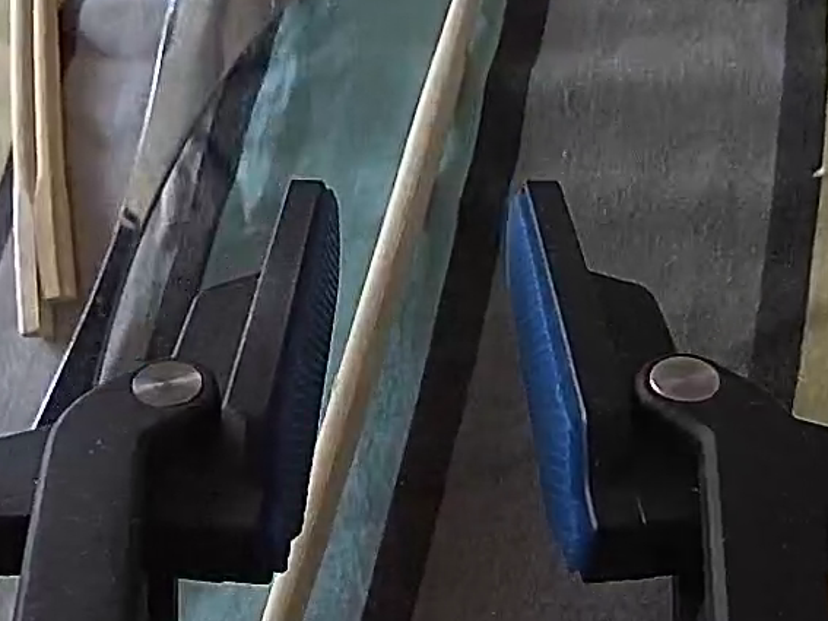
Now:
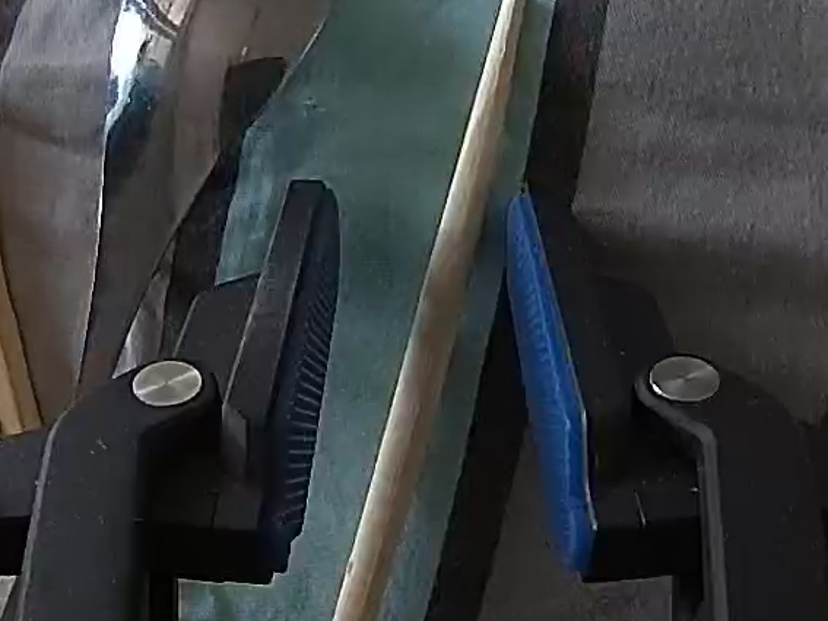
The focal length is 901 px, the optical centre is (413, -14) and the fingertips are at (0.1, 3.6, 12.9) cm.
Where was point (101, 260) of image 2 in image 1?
[147, 142]
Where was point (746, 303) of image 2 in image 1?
[686, 133]
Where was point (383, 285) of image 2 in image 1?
[380, 133]
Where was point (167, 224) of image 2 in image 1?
[207, 100]
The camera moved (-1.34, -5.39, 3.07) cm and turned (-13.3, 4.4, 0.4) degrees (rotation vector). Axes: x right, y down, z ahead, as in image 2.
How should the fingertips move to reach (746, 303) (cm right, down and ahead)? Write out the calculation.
Match in image 1: (686, 133)
Lens distortion: large, but it mostly cancels out here
Without the rotation = (686, 133) rotated by (13.3, -4.4, -0.4) degrees = (610, -80)
Disparity in y = -80 − 303 = -383 px
Pixels from centre = -80 − (-14) = -66 px
Depth = (focal length × move down − pixels from centre × move ahead) ÷ disparity = (901 × (-5.39) − (-66) × 3.07) ÷ (-383) = (-4856.39 − (-202.62)) ÷ (-383) = -4653.77 ÷ (-383) = 12.2 cm
Right of the camera ≈ 5.0 cm
Down from the camera ≈ 4.7 cm
Offset = (right, down, depth) − fingertips = (5.0, 4.7, 12.2) − (0.1, 3.6, 12.9) = (4.9, 1.1, -0.7) cm
Between the fingers? maybe
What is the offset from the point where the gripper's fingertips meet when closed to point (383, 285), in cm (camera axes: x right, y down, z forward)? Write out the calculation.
Match in image 1: (380, 133)
Lens distortion: small
Without the rotation = (380, 133) rotated by (13.3, -4.4, -0.4) degrees = (311, -77)
Disparity in y = -77 − 285 = -362 px
Pixels from centre = -77 − (-14) = -63 px
Depth = (focal length × move down − pixels from centre × move ahead) ÷ disparity = (901 × (-5.39) − (-63) × 3.07) ÷ (-362) = (-4856.39 − (-193.41)) ÷ (-362) = -4662.98 ÷ (-362) = 12.9 cm
Right of the camera ≈ -0.5 cm
Down from the camera ≈ 4.5 cm
Offset = (right, down, depth) − fingertips = (-0.5, 4.5, 12.9) − (0.1, 3.6, 12.9) = (-0.6, 0.9, 0.0) cm
Between the fingers? yes
